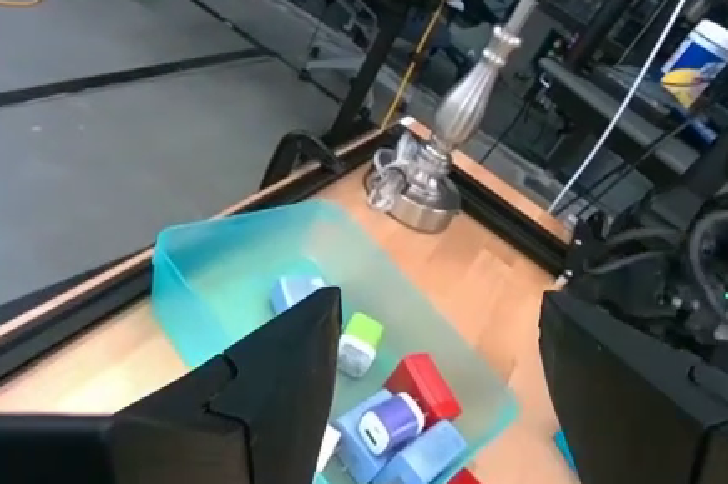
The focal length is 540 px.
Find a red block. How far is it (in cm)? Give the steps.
Location: (418, 379)
Opposite edges: (399, 363), (456, 416)
Span in the image = √((456 - 399)² + (416 - 363)²) = 78 px
True span ≈ 5.9 cm
Depth = focal length × true span / span in the image = 540 × 5.9 / 78 = 40.8 cm
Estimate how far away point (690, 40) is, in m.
1.269
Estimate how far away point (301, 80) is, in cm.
286.4
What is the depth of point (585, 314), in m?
0.091
